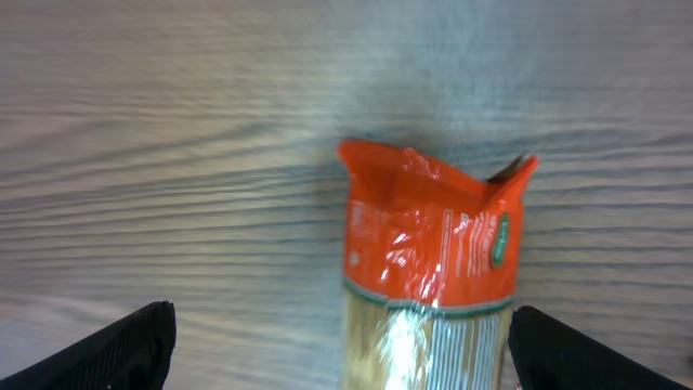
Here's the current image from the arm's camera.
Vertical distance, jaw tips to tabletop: 9.5 cm
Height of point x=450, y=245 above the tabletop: 3.9 cm
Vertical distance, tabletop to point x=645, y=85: 0.0 cm
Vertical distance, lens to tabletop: 18.0 cm
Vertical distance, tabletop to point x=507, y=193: 3.0 cm
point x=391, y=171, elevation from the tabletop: 2.3 cm
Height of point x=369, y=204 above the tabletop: 3.1 cm
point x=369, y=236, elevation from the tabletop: 3.3 cm
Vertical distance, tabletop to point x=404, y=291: 3.9 cm
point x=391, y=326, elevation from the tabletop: 3.6 cm
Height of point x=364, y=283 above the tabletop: 3.2 cm
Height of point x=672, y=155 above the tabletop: 0.0 cm
